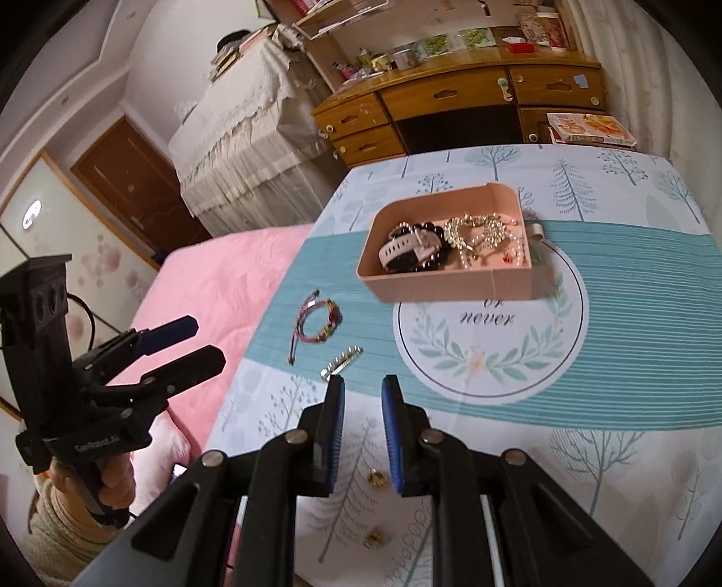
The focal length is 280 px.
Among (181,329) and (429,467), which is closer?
(429,467)

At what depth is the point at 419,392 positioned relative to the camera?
238 mm

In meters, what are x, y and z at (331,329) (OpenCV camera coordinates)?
(-0.037, 0.022, 0.328)

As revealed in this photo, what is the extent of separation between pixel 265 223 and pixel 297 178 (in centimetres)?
49.9

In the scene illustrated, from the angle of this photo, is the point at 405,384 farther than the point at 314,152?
No

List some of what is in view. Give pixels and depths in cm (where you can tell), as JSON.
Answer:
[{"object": "small gold charm", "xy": [376, 538], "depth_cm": 17.8}, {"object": "pink tray", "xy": [451, 285], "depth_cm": 24.8}, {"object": "red cord bracelet", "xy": [317, 324]}, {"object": "gold clip", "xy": [341, 361], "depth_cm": 29.5}, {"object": "gold stud", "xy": [376, 479], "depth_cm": 20.8}, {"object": "pale watch", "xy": [406, 249], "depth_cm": 27.5}]

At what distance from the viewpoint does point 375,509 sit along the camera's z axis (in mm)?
195

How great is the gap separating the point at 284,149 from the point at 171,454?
127.3 centimetres

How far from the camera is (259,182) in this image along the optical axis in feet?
4.45

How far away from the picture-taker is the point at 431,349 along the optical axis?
255mm

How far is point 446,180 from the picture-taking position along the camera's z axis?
380 millimetres

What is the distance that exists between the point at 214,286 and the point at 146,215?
8.458 feet

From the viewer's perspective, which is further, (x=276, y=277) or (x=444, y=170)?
(x=276, y=277)

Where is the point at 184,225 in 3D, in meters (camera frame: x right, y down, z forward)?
(-2.117, -1.020, 2.690)

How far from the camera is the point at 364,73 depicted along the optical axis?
38.71 inches

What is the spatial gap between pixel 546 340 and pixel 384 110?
3.451 feet

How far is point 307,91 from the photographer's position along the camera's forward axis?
39.84 inches

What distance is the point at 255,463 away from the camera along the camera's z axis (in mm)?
65
